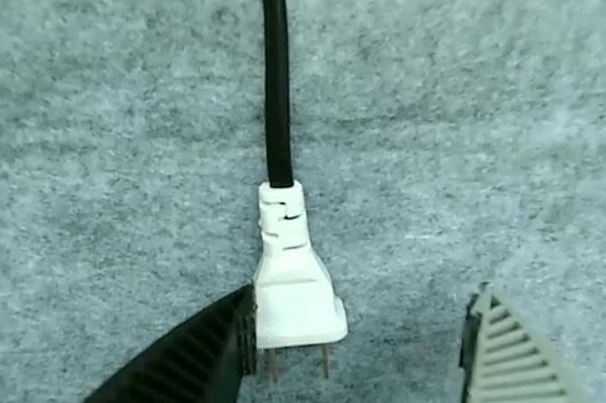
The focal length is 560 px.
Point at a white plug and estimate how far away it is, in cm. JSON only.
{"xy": [299, 308], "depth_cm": 12.2}
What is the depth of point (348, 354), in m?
0.148
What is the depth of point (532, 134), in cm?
12.0
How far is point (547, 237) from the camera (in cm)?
13.2
